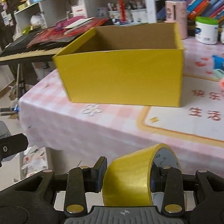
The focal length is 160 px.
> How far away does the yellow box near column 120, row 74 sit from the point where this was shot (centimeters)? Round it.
The camera is 29 centimeters from the yellow box near column 120, row 74.
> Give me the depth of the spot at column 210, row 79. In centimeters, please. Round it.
I'd say 36 centimeters.
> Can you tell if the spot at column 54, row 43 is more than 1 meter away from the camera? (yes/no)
No
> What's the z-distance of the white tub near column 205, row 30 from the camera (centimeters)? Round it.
The depth is 50 centimeters.
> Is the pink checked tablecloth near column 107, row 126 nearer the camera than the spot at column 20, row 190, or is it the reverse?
The spot at column 20, row 190 is nearer the lens.
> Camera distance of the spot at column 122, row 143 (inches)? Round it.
12 inches from the camera.
